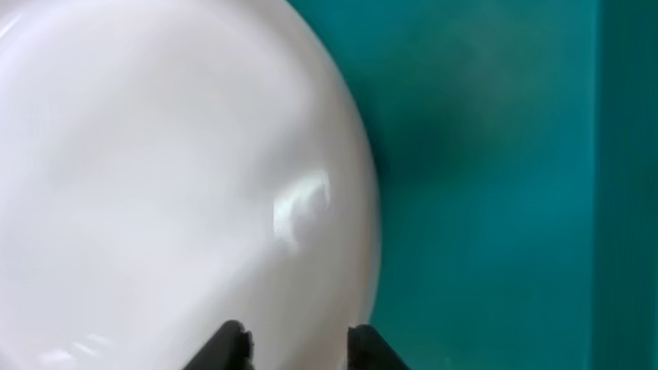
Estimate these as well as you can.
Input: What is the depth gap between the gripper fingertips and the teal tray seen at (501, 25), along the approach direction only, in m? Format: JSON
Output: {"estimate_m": 0.076}
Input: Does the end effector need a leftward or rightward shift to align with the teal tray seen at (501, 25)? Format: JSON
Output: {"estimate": "right"}
